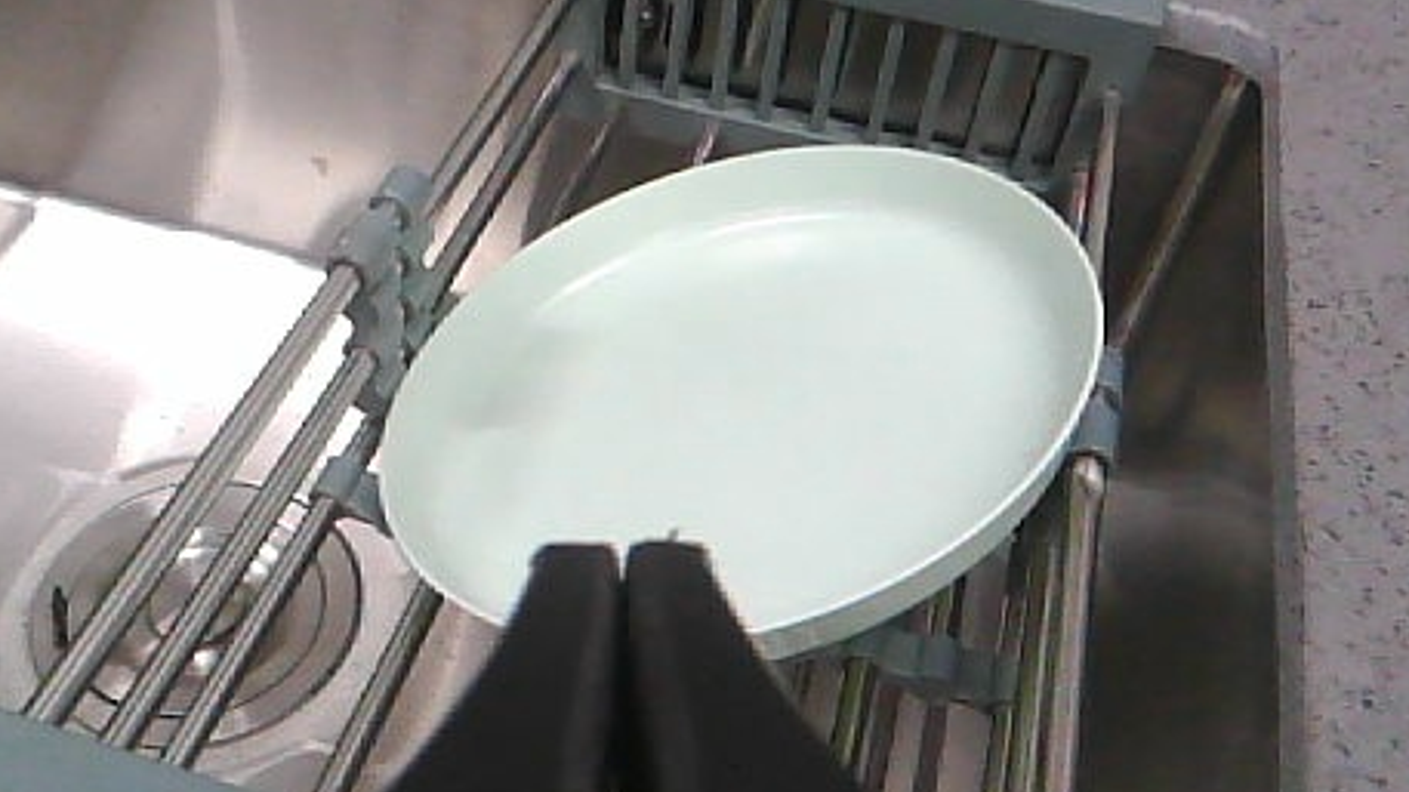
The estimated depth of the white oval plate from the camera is 397mm.
